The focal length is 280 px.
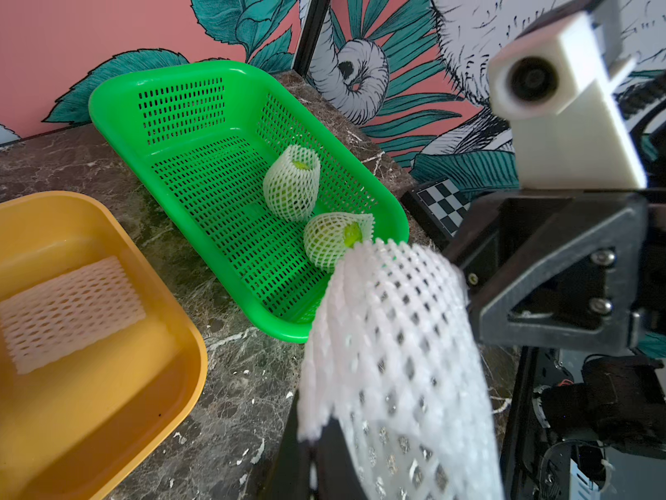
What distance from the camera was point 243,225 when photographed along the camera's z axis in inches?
15.37

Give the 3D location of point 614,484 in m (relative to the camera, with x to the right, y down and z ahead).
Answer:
(0.392, 0.307, 0.435)

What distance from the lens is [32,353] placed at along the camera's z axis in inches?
8.56

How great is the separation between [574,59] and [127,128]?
0.423m

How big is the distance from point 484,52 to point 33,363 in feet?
2.367

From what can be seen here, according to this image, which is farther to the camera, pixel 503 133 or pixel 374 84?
pixel 374 84

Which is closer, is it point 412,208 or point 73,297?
point 73,297

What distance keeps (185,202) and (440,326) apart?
1.228ft

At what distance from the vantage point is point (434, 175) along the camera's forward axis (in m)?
0.672

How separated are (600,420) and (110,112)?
0.667 m

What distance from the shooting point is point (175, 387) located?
0.271 meters

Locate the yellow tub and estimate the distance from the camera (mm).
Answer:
(178, 329), 265 mm

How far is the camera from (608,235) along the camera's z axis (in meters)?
0.117

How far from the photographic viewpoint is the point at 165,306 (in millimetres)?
259

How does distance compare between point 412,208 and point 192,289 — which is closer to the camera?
point 192,289

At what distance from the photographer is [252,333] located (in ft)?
1.087

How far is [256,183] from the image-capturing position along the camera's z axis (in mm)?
436

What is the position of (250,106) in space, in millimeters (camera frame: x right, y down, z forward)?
(-140, -225, 456)

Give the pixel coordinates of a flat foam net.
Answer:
(70,311)
